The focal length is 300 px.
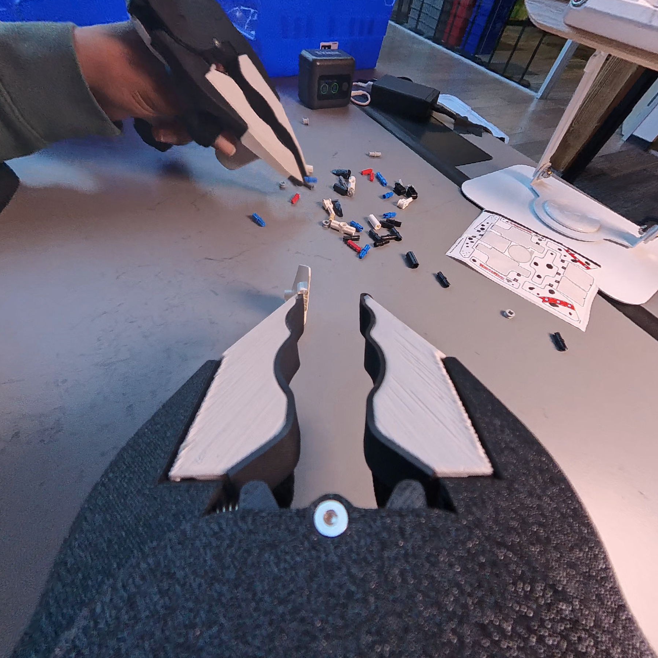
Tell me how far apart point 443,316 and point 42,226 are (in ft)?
1.108

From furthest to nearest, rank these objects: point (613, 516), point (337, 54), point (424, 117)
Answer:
point (424, 117)
point (337, 54)
point (613, 516)

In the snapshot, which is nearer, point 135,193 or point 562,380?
point 562,380

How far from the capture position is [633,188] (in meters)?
2.055

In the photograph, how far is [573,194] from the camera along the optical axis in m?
0.382

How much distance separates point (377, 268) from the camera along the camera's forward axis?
0.266 m

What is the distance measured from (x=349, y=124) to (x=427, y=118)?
14.8 centimetres

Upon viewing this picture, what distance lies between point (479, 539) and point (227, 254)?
25.4 cm

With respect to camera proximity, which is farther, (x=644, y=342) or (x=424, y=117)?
(x=424, y=117)

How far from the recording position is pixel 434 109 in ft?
1.597

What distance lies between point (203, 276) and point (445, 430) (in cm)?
21.9

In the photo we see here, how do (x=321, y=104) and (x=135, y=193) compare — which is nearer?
(x=135, y=193)

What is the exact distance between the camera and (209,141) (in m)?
0.246

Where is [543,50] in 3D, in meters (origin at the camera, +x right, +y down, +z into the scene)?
(2.709, -3.525, 3.671)

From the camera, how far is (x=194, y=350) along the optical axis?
0.199 metres

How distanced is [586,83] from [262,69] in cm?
31.4

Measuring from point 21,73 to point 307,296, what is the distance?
27.0 cm

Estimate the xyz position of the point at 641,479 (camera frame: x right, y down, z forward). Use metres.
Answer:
(0.196, 0.094, 0.182)

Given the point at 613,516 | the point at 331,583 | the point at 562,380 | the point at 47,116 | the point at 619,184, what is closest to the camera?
the point at 331,583

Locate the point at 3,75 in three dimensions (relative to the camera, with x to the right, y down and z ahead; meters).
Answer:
(-0.236, -0.184, 0.218)

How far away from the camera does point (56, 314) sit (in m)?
0.202

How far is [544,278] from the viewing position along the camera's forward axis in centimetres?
27.9

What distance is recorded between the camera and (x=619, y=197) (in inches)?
76.71
